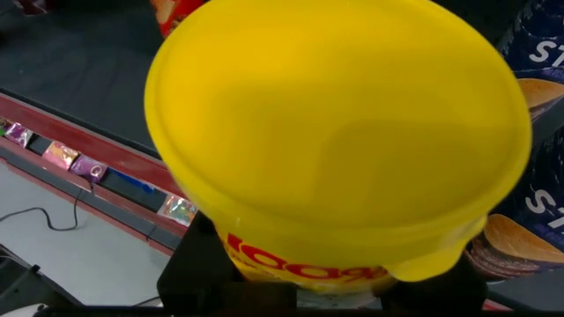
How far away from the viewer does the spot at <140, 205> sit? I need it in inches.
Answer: I'd estimate 30.5 in.
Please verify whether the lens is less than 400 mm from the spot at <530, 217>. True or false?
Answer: true
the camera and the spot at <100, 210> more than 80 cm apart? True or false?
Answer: true
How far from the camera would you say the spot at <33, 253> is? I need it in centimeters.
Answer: Roughly 125.8 cm from the viewpoint.
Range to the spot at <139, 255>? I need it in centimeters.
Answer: Maybe 120.4 cm.
